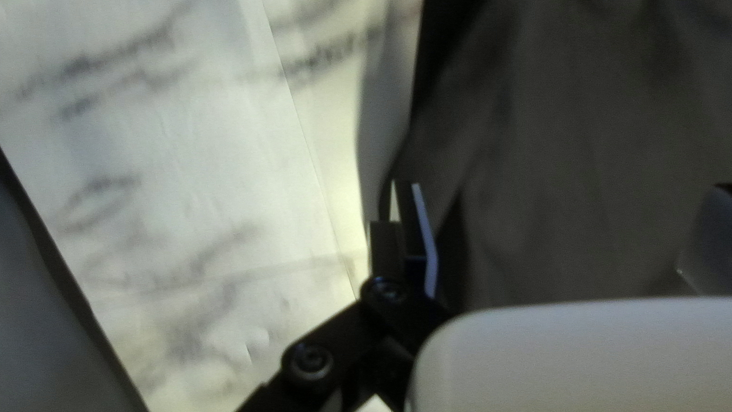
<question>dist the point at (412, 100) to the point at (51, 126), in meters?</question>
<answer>approx 0.179 meters</answer>
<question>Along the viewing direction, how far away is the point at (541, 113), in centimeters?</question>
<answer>22.5 centimeters.</answer>
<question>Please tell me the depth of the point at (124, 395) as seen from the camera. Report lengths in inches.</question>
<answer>12.2 inches from the camera.</answer>
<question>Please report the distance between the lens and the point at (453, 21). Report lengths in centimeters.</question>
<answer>Maybe 21.1 centimeters.</answer>
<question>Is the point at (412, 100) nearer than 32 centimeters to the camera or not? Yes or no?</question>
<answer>Yes</answer>
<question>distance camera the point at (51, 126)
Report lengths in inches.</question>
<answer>9.4 inches, roughly.</answer>
